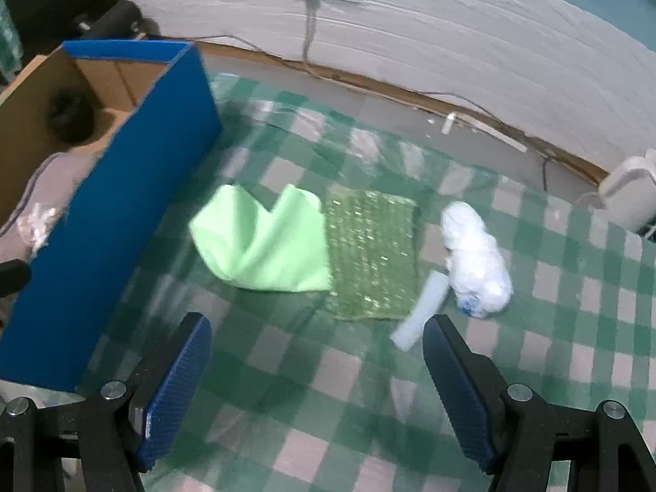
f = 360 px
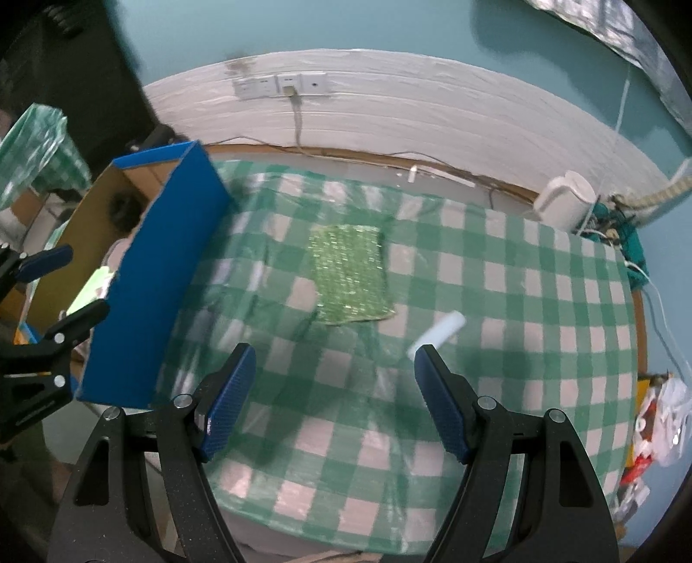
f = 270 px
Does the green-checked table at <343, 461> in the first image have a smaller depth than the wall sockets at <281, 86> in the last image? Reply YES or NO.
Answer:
YES.
